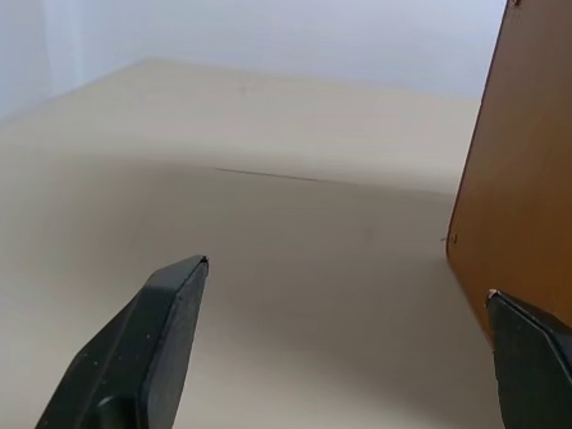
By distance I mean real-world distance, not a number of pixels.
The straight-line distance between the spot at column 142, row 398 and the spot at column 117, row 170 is 0.289 m.
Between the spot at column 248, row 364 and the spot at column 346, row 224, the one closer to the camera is the spot at column 248, row 364.
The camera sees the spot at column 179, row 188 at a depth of 0.321 m.
